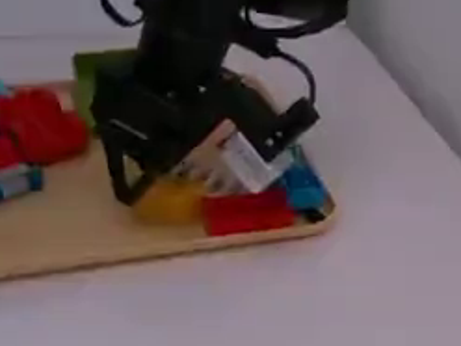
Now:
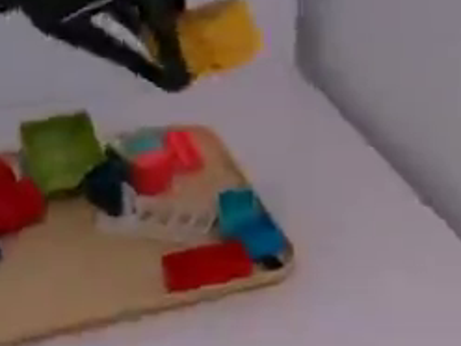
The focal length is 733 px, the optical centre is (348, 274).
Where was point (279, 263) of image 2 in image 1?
[320, 216]
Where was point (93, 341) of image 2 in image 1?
[129, 276]
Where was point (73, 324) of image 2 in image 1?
[110, 258]
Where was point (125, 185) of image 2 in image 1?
hidden
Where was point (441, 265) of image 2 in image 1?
out of view
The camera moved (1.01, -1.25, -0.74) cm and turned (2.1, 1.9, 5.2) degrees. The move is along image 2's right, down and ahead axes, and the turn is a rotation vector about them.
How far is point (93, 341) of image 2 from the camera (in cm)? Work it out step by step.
In image 1: (129, 276)
Lens distortion: small
Corrected for the turn = (129, 276) rotated by (-2.1, -1.9, -5.2) degrees = (104, 324)
Disparity in y = 324 - 341 = -17 px
Pixels from centre = 324 - 274 = 50 px
Depth = (focal length * move down - pixels from centre * move ahead) / disparity = (733 * (-1.25) - 50 * (-0.74)) / (-17) = (-916.25 - (-37)) / (-17) = -879.25 / (-17) = 51.7 cm
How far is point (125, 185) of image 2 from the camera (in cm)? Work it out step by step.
In image 1: hidden, so can't triangulate
Estimated depth ≈ 61.8 cm
